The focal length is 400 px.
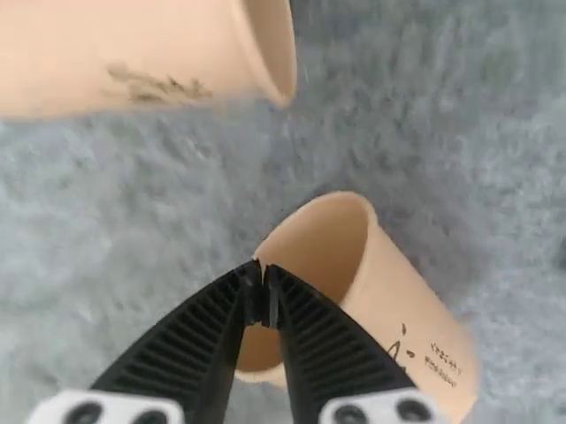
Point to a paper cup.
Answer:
(371,283)

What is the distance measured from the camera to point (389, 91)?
15.2 cm

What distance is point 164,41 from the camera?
9.1 cm

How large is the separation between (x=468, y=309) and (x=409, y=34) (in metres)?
0.13

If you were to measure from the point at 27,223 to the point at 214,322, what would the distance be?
0.423ft

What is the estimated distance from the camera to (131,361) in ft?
0.28

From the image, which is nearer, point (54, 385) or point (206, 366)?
point (206, 366)

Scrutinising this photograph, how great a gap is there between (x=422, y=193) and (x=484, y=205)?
27mm

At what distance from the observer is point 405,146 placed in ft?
0.53

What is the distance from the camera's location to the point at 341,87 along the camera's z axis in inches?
5.98

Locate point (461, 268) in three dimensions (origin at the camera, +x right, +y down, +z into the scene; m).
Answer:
(0.077, 0.026, 0.183)

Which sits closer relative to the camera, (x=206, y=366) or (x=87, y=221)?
(x=206, y=366)

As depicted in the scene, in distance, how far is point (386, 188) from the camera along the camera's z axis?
169mm

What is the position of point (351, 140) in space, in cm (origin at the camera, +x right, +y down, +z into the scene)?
(2.4, -2.9, 16.0)

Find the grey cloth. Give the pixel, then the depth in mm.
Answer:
(442, 116), 155 mm

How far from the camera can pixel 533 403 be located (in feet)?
0.72

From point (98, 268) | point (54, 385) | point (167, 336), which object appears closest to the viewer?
point (167, 336)

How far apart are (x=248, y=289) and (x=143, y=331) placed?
10.7cm

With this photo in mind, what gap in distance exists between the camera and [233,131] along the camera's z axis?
15.9 cm
